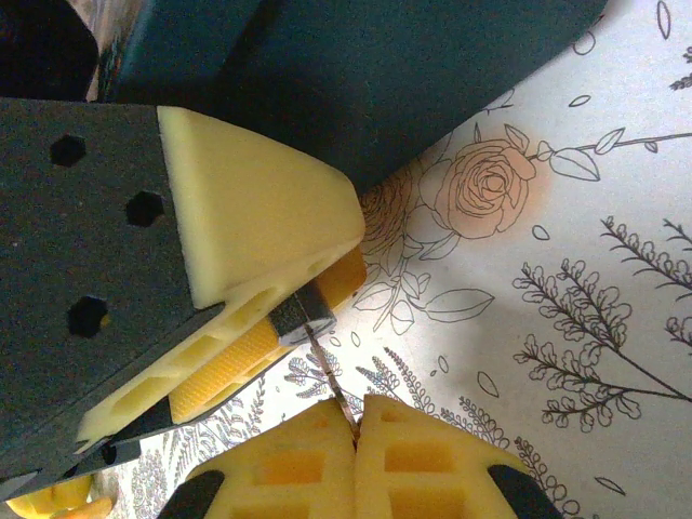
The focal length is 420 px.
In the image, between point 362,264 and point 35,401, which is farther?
point 362,264

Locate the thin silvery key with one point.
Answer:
(330, 378)

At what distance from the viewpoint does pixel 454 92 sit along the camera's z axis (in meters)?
0.099

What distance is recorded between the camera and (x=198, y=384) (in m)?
0.099

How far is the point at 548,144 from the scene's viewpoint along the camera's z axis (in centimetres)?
9.6

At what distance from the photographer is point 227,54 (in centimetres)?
7.0

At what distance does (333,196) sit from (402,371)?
0.191 feet

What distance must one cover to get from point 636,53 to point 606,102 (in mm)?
10

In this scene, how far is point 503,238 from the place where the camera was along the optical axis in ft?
0.333

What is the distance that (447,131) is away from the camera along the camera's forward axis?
0.379 ft

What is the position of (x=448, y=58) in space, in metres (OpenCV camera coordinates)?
(0.021, -0.042, 0.088)

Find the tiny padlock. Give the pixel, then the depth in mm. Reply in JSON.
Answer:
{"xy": [301, 316], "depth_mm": 95}

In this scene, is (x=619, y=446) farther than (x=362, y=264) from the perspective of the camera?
No

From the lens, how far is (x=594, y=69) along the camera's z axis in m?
0.091

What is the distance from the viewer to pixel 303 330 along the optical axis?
0.318 ft

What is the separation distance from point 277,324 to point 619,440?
7.1 cm

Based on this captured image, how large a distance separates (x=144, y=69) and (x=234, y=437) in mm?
163

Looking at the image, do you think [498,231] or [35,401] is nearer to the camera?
[35,401]

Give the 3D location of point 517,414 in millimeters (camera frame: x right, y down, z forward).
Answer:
(37, 34, 92)
